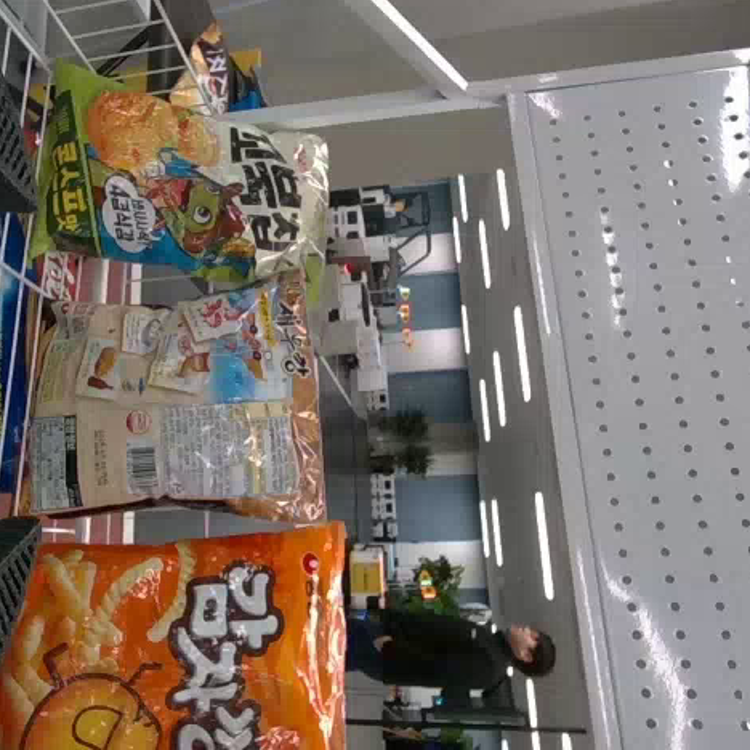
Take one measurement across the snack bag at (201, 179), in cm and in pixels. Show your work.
Actual size ≈ 21.8 cm
Opposite edges: (44, 157), (327, 197)
Size in the image = sqrt((327 - 44)^2 + (197 - 157)^2) = 286 px
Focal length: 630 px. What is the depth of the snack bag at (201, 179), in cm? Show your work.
Depth = focal length * actual size / size in the image = 630 * 21.8 / 286 = 48.0 cm
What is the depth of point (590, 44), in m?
1.801
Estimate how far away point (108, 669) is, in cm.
35.2
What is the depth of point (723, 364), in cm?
41.6
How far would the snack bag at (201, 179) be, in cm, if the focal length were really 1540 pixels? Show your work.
Depth = focal length * actual size / size in the image = 1540 * 21.8 / 286 = 117.4 cm
